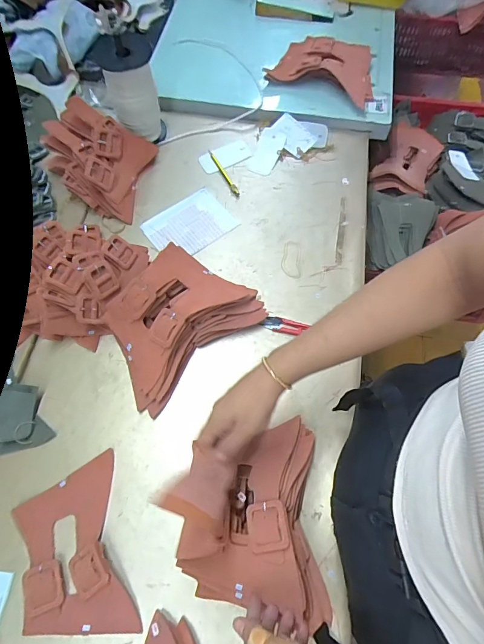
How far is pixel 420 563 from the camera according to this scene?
11.50 inches

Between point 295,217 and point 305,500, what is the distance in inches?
18.71

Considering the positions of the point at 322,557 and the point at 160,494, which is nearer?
the point at 160,494

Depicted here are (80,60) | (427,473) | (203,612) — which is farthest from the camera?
(80,60)

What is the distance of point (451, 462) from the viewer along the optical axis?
0.289m

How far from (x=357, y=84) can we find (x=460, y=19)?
76.6cm

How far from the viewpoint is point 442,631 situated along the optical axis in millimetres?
285

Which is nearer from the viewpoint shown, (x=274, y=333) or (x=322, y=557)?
(x=322, y=557)

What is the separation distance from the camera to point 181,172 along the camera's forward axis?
0.759 metres

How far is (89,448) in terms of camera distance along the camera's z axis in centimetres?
55.7

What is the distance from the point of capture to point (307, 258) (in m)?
0.677

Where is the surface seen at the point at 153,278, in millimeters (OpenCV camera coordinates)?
(-134, -67, 584)

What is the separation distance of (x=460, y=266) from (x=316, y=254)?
1.196ft

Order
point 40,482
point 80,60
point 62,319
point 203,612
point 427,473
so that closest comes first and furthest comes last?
point 427,473 → point 203,612 → point 40,482 → point 62,319 → point 80,60

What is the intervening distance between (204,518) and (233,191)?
577 mm

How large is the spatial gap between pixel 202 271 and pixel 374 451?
1.244 feet

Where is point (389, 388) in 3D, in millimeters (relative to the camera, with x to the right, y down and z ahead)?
(159, 71, 412)

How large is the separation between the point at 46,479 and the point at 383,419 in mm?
456

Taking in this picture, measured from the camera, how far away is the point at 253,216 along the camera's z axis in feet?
2.349

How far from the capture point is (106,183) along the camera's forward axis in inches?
26.66

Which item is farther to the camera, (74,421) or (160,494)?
(74,421)

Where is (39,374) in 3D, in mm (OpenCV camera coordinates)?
(-321, 83, 606)

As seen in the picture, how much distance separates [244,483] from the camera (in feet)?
1.636
